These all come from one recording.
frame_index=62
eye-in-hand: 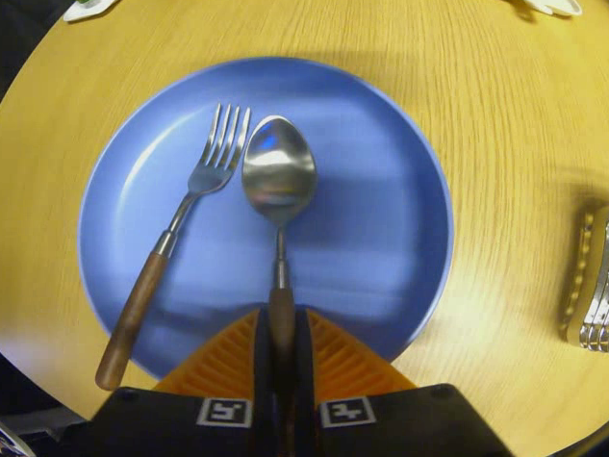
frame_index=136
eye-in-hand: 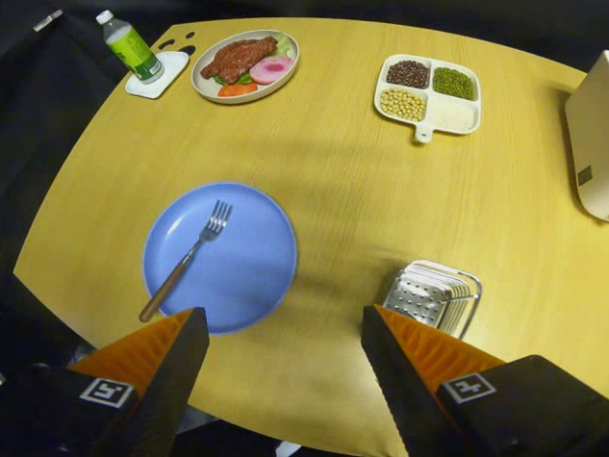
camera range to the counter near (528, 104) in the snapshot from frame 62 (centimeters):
15.9
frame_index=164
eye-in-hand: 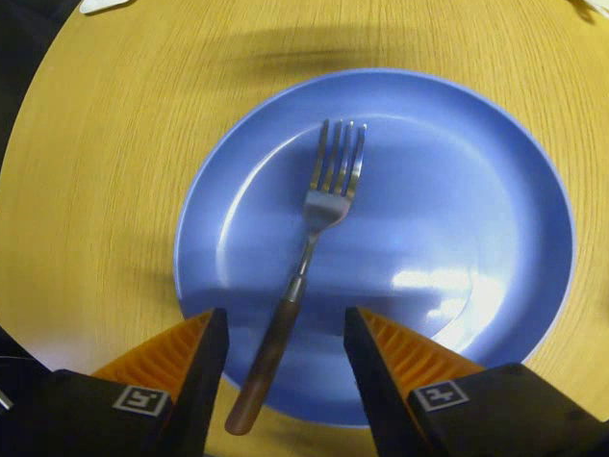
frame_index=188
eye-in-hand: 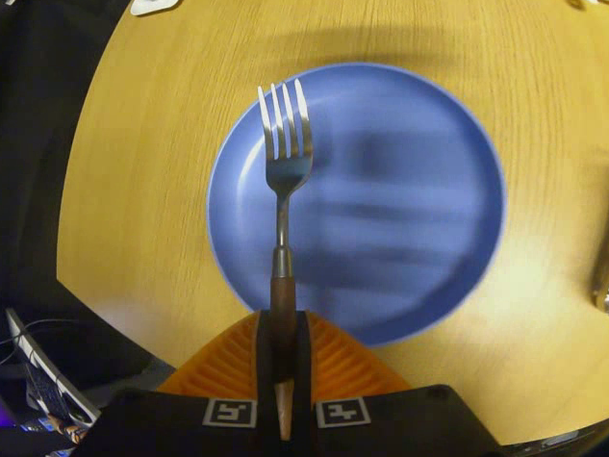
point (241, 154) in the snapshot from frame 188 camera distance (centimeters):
23.5
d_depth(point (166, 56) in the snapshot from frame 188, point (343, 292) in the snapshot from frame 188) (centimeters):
8.3
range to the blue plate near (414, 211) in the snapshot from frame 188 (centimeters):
20.2
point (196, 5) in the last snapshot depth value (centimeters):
28.8
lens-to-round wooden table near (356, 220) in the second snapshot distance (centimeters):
37.5
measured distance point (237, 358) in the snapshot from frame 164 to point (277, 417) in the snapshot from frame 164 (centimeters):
6.5
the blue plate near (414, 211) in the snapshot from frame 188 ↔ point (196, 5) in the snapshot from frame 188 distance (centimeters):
38.7
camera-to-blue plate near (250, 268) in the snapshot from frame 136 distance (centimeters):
37.1
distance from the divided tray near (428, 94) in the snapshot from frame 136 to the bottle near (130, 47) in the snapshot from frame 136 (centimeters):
54.4
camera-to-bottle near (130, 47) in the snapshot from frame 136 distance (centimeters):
43.6
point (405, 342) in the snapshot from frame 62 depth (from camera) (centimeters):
13.2
